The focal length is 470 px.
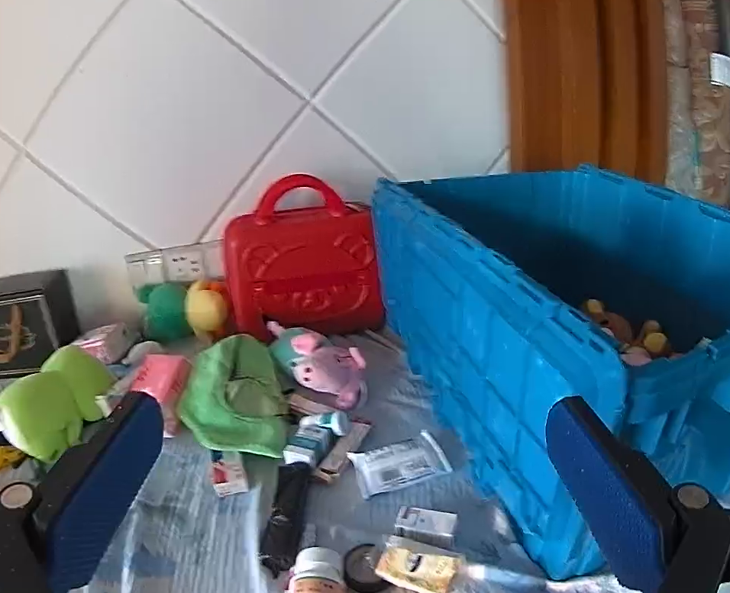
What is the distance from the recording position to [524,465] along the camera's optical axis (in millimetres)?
335

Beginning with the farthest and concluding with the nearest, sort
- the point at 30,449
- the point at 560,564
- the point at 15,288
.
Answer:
the point at 15,288
the point at 30,449
the point at 560,564

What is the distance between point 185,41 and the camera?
0.74 meters

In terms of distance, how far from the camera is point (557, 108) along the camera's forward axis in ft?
2.99

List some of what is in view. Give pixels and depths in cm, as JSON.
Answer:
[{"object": "pink pig plush", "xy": [321, 360], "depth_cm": 65.1}, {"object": "dark box", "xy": [8, 322], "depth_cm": 70.1}, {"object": "black folded umbrella", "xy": [287, 509], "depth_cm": 47.7}, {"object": "red toy case", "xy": [306, 265], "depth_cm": 80.3}, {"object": "green frog plush", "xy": [54, 402], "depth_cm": 54.9}, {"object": "green cloth", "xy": [234, 394], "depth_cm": 63.2}]

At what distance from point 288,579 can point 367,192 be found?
0.76 m

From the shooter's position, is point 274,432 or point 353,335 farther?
point 353,335

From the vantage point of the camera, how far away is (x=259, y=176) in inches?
34.95

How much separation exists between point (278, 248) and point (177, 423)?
336mm

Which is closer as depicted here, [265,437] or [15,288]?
[265,437]

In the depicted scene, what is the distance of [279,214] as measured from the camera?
82.0 centimetres

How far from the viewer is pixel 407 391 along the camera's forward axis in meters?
0.71

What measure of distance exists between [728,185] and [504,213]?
90.6cm

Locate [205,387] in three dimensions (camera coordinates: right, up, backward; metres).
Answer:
(-0.221, -0.130, -0.624)

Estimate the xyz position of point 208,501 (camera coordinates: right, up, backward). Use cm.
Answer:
(-18.8, -25.4, -51.5)

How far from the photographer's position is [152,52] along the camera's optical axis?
2.387 feet

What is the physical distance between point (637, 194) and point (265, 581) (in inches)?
28.33

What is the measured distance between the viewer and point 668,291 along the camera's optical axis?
1.911 ft
